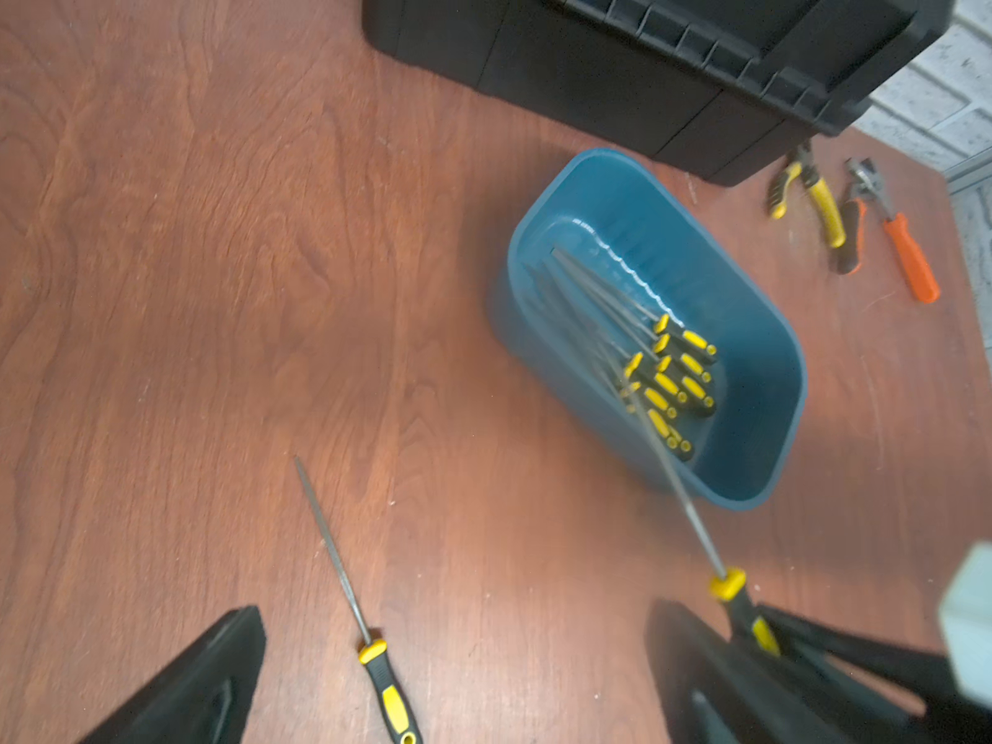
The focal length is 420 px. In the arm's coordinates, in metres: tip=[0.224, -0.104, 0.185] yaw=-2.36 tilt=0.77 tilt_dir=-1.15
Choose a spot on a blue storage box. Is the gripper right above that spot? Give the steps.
Blue storage box: at (606, 212)
Spot straight below the gripper: (367, 535)
Gap right in the image ~ 0.184 m
Gap up in the image ~ 0.236 m
Image right, in the arm's axes = (cos(yaw), sin(yaw)) = (cos(-2.36), sin(-2.36)) = (-0.710, -0.704)
Image up, in the arm's axes = (-sin(yaw), cos(yaw)) = (0.704, -0.710)
Move = gap right * image right + gap up * image up = 0.184 * (-0.710, -0.704) + 0.236 * (0.704, -0.710) = (0.036, -0.297) m
Goal = tip + move = (0.224, -0.104) + (0.036, -0.297) = (0.260, -0.401) m
Length of the move = sqrt(0.036**2 + (-0.297)**2) = 0.299 m
Lined up (within 0.02 m)? 0.299 >= 0.02, so no
